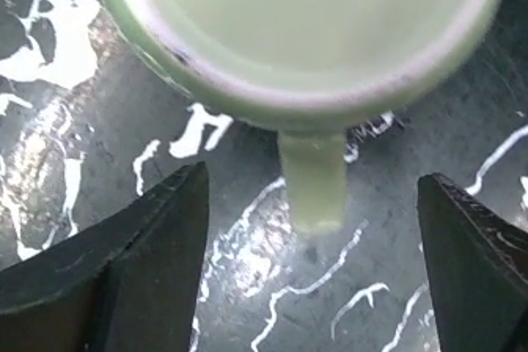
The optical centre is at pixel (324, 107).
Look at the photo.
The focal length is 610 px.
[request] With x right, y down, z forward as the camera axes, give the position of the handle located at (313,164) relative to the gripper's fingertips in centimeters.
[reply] (-0.1, -0.3, 3.2)
